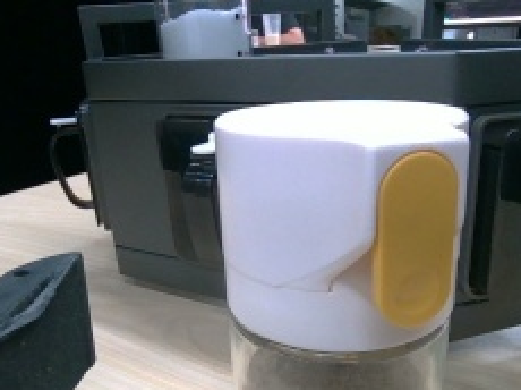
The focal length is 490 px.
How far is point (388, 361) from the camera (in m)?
0.116
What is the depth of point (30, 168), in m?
1.393
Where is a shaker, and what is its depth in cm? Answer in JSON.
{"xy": [343, 171], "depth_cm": 8.9}
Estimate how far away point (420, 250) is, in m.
0.092
